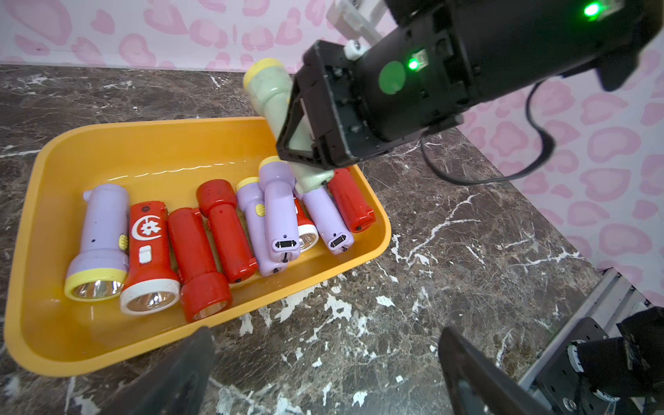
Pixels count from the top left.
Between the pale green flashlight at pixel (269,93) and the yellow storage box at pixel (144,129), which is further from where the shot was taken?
The yellow storage box.

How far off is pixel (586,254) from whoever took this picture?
Roughly 53.7 cm.

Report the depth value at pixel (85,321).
Roughly 21.9 cm.

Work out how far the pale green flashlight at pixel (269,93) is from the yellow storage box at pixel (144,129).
Roughly 19.4 cm.

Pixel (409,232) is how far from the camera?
Roughly 40.3 cm.

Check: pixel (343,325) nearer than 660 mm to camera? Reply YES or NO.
YES.

